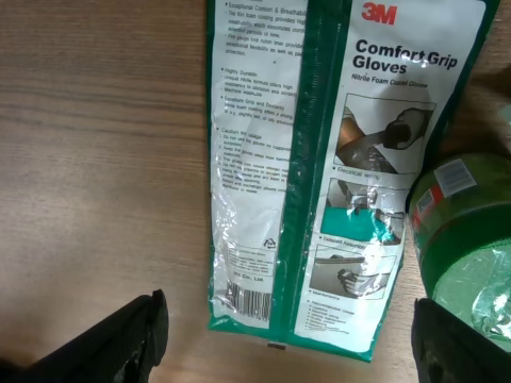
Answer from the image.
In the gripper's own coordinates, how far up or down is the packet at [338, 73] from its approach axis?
up: 5.2 cm
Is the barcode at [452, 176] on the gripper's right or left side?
right
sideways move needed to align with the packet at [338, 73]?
right: 2.8 cm
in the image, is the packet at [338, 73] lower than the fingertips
no
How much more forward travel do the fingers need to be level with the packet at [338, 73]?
11.1 cm
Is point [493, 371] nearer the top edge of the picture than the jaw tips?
no
